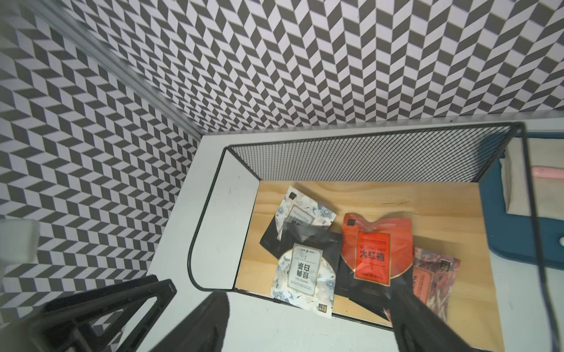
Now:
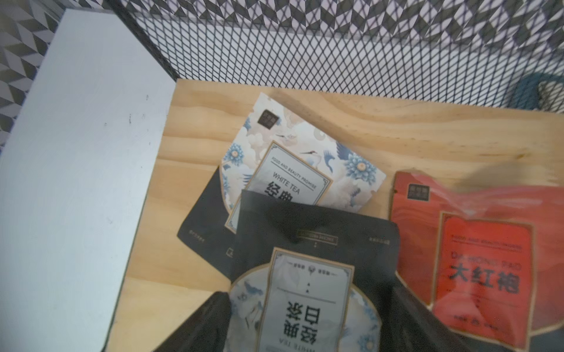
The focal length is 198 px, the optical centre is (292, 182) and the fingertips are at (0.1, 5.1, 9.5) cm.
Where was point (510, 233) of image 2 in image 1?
[381, 237]
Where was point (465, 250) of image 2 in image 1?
[365, 244]
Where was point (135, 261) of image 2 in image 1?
[244, 253]
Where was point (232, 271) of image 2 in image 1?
[279, 255]
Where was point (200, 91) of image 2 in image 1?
[268, 185]
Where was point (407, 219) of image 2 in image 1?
[346, 233]
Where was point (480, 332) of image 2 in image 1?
[372, 279]
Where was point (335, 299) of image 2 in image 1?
[315, 262]
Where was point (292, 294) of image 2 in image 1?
[300, 260]
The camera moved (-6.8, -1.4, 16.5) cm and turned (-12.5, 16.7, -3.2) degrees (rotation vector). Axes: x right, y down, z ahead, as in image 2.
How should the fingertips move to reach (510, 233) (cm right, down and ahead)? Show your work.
Same point in image 1: (381, 237)
Lens distortion: small
With the camera's turn undone = (381, 237) rotated by (12.5, -16.7, 3.2) degrees = (314, 193)
Parallax in x = 314 - 510 = -196 px
Pixels from centre = 314 - 292 = 22 px
Depth = (focal length × move right - pixels from centre × move ahead) / parallax = (198 × (-6.8) - 22 × 16.5) / (-196) = (-1346.4 - 363) / (-196) = -1709.4 / (-196) = 8.7 cm
Right of the camera ≈ 9.7 cm
Down from the camera ≈ 2.1 cm
From the fingertips = (right, down, depth) - fingertips = (9.7, 2.1, 8.7) - (0.1, 5.1, 9.5) = (9.6, -3.0, -0.8) cm
Between the fingers? no
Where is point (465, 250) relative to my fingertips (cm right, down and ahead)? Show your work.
Same point in image 1: (365, 244)
Lens distortion: small
With the camera's turn undone = (365, 244) rotated by (12.5, -16.7, 3.2) degrees = (300, 199)
Parallax in x = 300 - 465 = -165 px
Pixels from centre = 300 - 292 = 8 px
Depth = (focal length × move right - pixels from centre × move ahead) / parallax = (198 × (-6.8) - 8 × 16.5) / (-165) = (-1346.4 - 132) / (-165) = -1478.4 / (-165) = 9.0 cm
Right of the camera ≈ 7.9 cm
Down from the camera ≈ 2.8 cm
From the fingertips = (right, down, depth) - fingertips = (7.9, 2.8, 9.0) - (0.1, 5.1, 9.5) = (7.8, -2.3, -0.5) cm
Between the fingers? no
